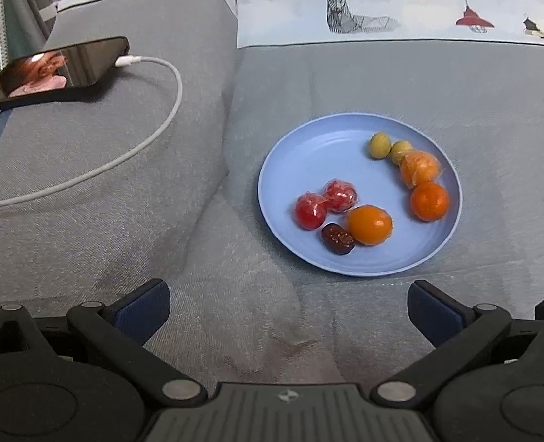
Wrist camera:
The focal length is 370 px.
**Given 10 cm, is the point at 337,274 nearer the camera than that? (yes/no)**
no

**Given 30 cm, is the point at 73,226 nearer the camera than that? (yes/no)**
yes

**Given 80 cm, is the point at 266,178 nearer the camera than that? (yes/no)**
yes

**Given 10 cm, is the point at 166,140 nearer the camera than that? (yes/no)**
no

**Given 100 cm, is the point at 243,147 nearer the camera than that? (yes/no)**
yes

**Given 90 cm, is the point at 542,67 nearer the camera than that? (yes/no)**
yes

